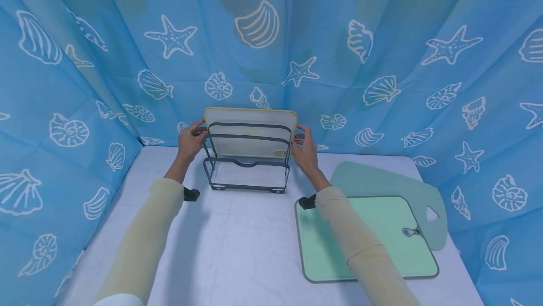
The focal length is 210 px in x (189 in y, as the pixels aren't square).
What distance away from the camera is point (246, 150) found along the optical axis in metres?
0.683

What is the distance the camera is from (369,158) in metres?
0.766

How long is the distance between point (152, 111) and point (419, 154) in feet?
3.090

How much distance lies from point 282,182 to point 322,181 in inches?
9.26

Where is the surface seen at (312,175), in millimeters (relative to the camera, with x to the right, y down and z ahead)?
(112, 60, 519)

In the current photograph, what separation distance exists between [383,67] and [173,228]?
0.718m

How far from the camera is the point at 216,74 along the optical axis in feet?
1.757

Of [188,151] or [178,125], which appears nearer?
[188,151]

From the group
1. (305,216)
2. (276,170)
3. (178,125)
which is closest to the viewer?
(305,216)

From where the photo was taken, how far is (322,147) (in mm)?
754

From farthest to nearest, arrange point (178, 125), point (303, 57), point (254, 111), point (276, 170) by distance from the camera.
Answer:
point (276, 170) > point (178, 125) > point (254, 111) > point (303, 57)

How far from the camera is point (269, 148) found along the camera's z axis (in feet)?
2.175

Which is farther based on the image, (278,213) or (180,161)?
(278,213)

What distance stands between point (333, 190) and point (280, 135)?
25.3 cm

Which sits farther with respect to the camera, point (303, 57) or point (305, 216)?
point (305, 216)

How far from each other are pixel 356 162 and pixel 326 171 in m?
0.120

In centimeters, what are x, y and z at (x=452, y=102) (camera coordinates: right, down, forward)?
(51.4, -15.8, 58.3)

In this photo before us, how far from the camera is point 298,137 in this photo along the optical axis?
62.5 centimetres

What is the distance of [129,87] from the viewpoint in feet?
1.895

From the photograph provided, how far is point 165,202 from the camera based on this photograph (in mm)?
392

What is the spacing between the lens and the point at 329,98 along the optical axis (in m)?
0.582

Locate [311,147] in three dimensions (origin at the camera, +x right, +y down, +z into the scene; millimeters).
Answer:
(119, -17, 565)

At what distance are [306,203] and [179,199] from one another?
11.37 inches
